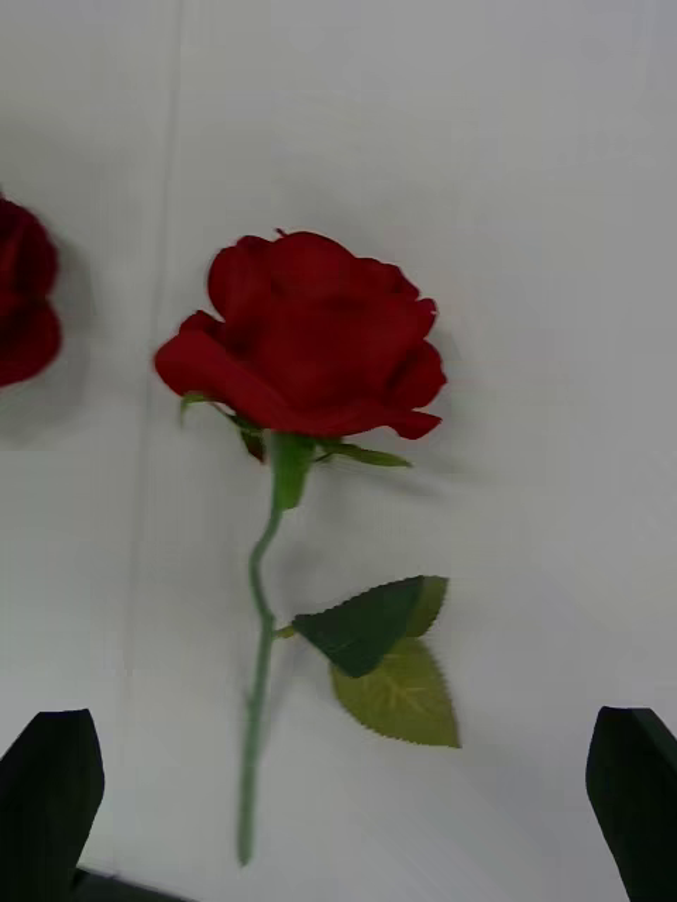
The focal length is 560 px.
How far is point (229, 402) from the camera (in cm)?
18.2
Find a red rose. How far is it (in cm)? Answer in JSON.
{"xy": [303, 333], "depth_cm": 15.9}
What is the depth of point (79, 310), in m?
0.239
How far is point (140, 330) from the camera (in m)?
0.237
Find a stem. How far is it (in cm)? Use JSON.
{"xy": [254, 709], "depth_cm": 27.2}
